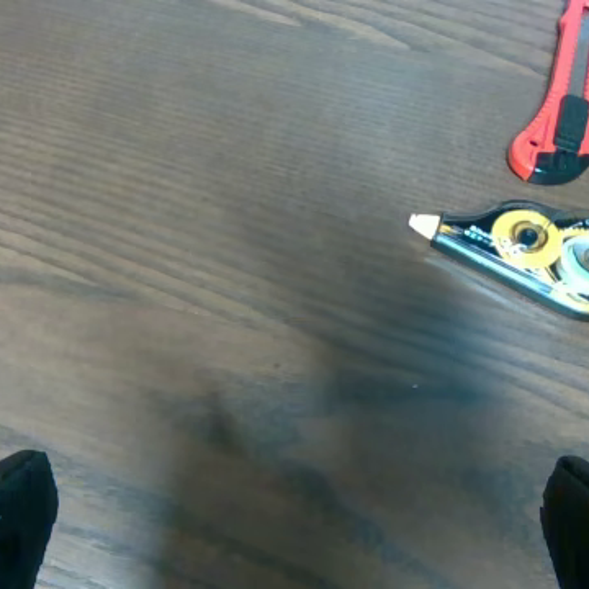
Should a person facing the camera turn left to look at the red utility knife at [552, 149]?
Yes

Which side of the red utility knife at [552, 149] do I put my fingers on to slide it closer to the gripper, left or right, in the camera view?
Right

